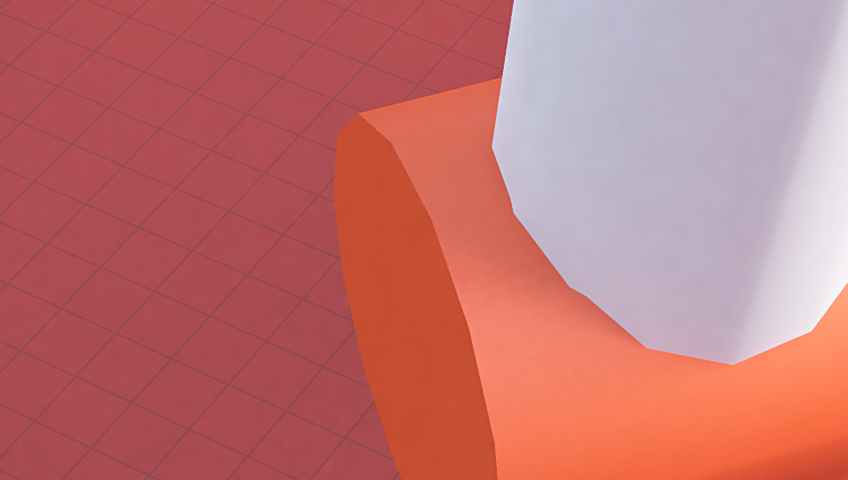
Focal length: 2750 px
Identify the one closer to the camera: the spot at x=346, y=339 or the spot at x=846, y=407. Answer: The spot at x=846, y=407.
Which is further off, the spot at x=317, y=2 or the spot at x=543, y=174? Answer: The spot at x=317, y=2.
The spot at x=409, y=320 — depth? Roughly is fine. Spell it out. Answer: Fifty-one centimetres.
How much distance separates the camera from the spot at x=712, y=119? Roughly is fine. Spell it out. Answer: Forty-two centimetres.
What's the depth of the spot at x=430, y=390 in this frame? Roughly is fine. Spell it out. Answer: Fifty centimetres.
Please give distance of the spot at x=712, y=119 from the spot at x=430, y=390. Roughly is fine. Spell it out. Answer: Eleven centimetres.
